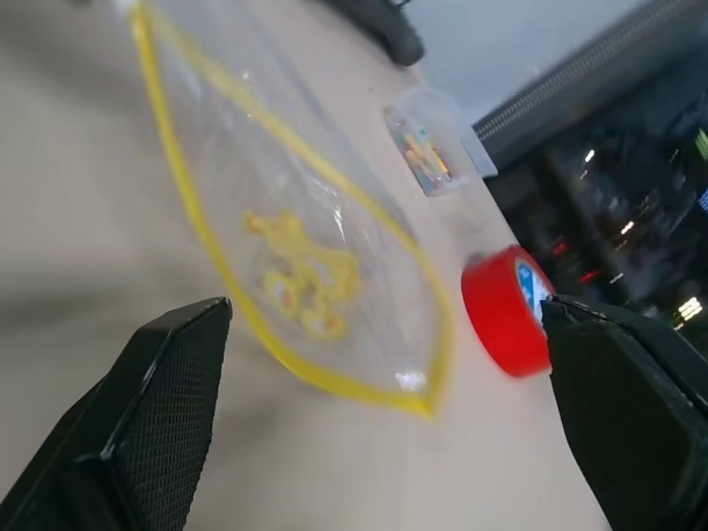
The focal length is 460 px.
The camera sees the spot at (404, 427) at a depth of 8.9 in.
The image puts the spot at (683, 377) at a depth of 2.5 in.
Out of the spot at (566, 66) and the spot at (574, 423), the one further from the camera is the spot at (566, 66).
